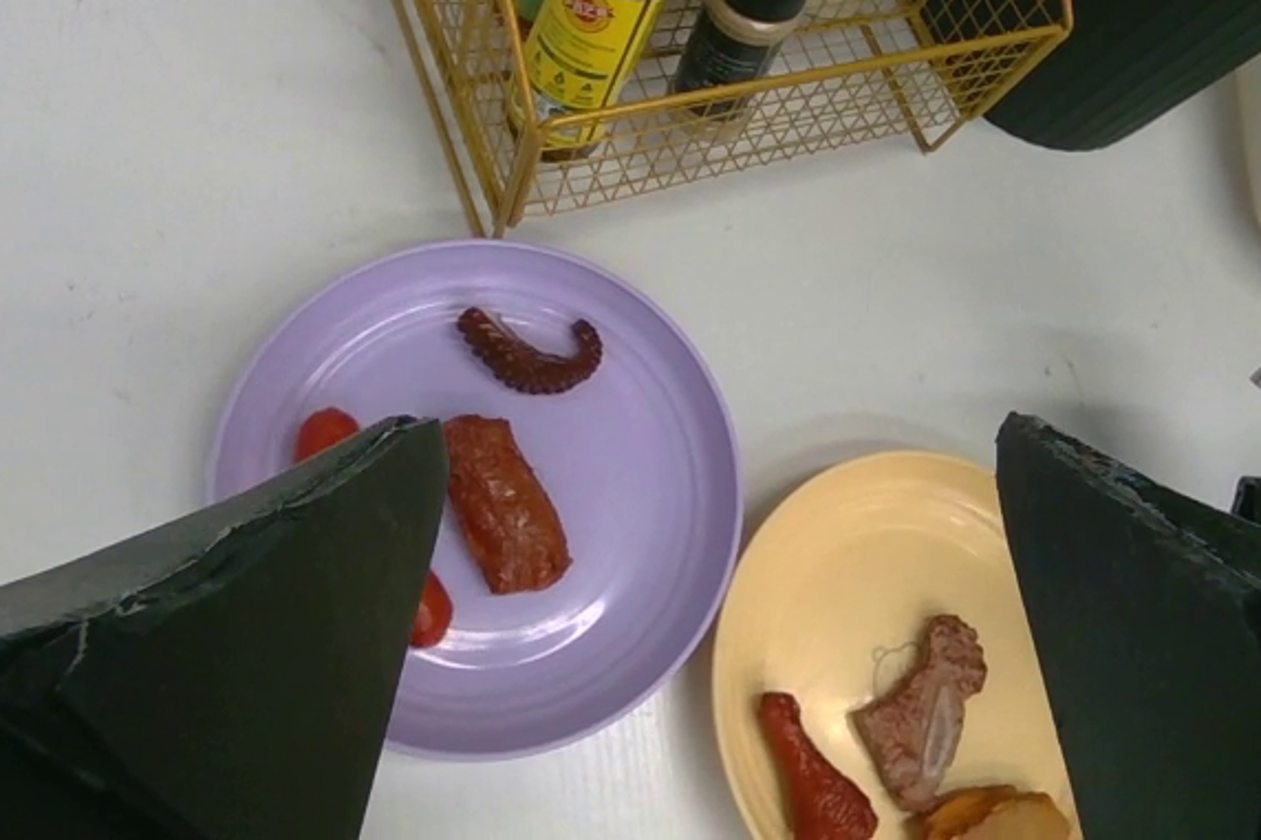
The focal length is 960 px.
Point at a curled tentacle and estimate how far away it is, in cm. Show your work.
Pixel: (532, 356)
Edge pixels: (469, 346), (600, 363)
Size in pixels = sqrt((600 - 469)**2 + (363 - 346)**2) = 132 px
Actual size ~ 5.4 cm
Depth = focal length * actual size / size in pixels = 960 * 5.4 / 132 = 39.3 cm
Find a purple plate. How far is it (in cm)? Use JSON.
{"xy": [640, 422], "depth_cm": 41.6}
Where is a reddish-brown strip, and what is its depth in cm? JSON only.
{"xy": [510, 497], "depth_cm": 37.0}
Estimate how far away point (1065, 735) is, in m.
0.119
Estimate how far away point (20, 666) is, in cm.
6.2
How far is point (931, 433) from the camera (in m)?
0.467
